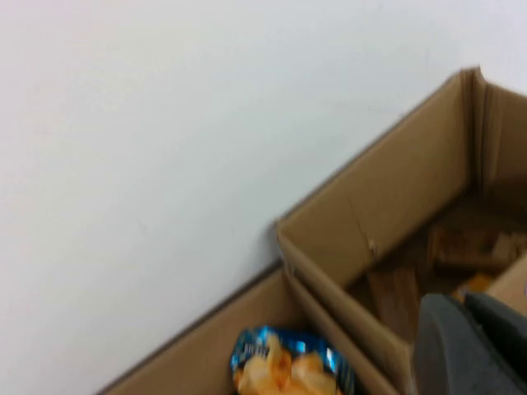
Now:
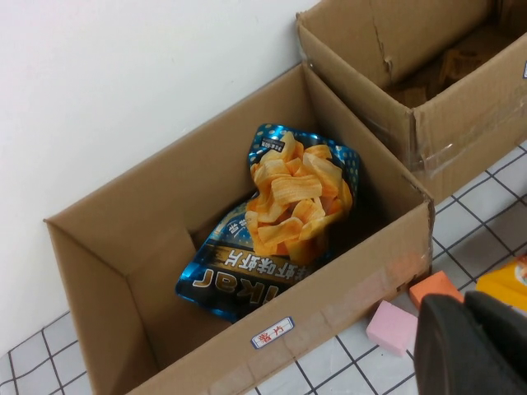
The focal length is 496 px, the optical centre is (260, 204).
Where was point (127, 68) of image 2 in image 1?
[91, 303]
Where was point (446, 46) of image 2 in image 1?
[429, 221]
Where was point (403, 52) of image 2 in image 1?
[387, 234]
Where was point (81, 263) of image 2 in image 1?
out of view
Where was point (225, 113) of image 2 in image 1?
[202, 327]
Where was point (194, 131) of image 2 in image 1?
[169, 349]
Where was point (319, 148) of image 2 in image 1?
[308, 357]
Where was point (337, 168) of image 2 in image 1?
[330, 380]
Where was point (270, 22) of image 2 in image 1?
[248, 231]
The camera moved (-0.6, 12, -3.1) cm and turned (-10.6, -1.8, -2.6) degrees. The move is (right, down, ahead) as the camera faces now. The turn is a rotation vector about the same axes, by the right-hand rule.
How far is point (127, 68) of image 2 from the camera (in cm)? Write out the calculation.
Same point in image 1: (91, 303)
Lens distortion: small
With the camera's turn undone = (91, 303) rotated by (10.6, 1.8, 2.6) degrees = (109, 202)
Parallax in y = 202 - 68 = 134 px
Pixels from centre = 202 - 204 = -2 px
Depth = (focal length · move down - pixels from centre · move ahead) / parallax = (496 · 12 - (-2) · (-3.1)) / 134 = (5952 - 6.2) / 134 = 5945.8 / 134 = 44.4 cm
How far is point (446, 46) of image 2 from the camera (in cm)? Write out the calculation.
Same point in image 1: (429, 221)
Lens distortion: small
With the camera's turn undone = (429, 221) rotated by (10.6, 1.8, 2.6) degrees = (449, 137)
Parallax in y = 137 - 46 = 91 px
Pixels from centre = 137 - 204 = -67 px
Depth = (focal length · move down - pixels from centre · move ahead) / parallax = (496 · 12 - (-67) · (-3.1)) / 91 = (5952 - 207.7) / 91 = 5744.3 / 91 = 63.1 cm
